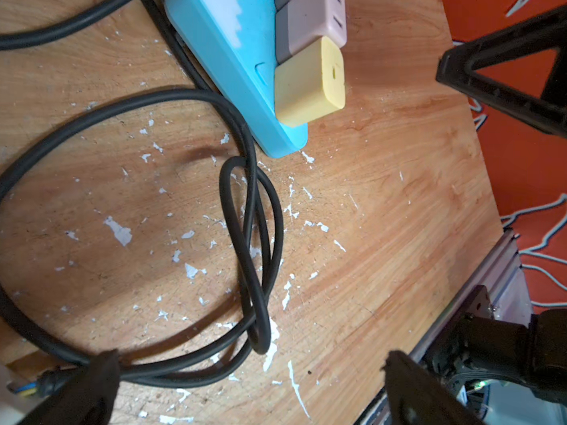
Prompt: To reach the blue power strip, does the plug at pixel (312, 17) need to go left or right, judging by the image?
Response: left

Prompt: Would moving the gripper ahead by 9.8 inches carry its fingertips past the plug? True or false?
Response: true

